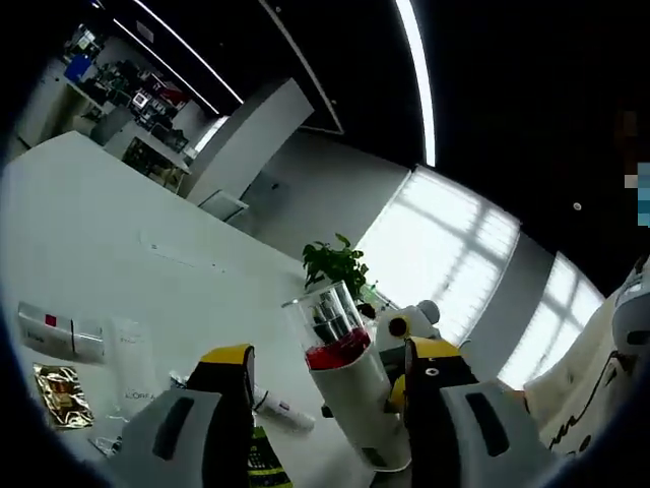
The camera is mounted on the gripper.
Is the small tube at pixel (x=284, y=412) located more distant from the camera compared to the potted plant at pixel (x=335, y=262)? No
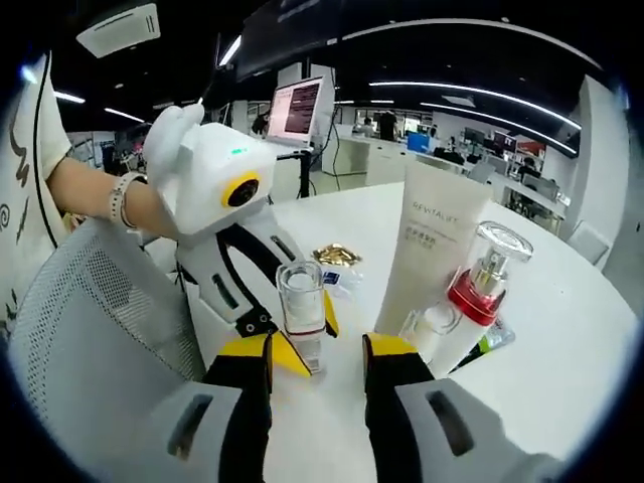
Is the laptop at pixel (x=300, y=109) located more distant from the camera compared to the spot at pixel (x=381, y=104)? No
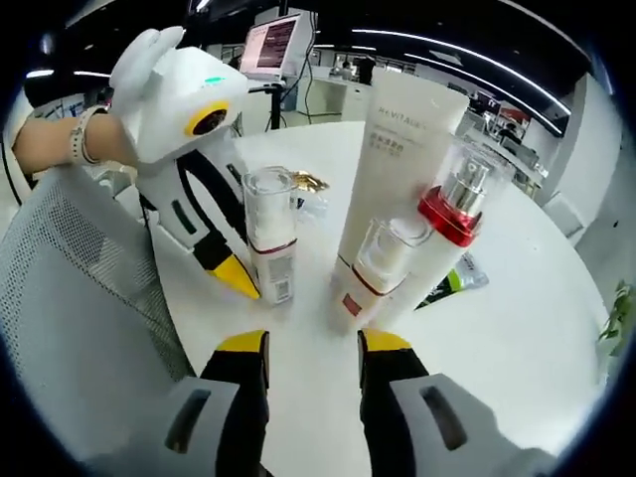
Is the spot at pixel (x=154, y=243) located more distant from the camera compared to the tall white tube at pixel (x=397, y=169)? Yes
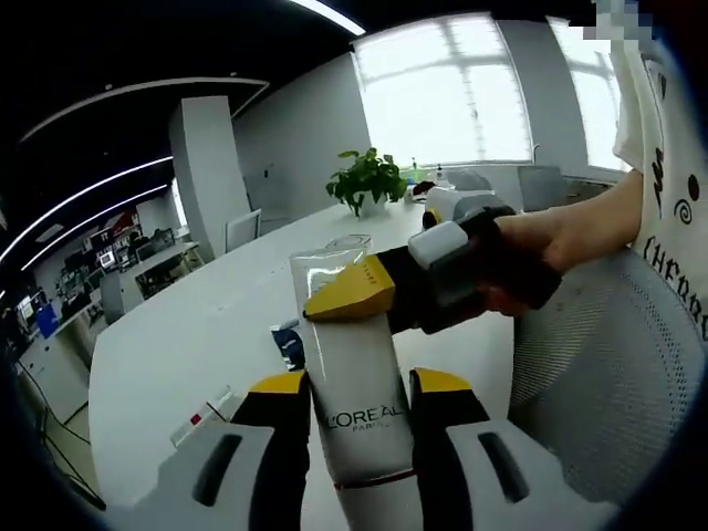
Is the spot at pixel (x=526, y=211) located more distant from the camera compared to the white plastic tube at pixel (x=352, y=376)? Yes
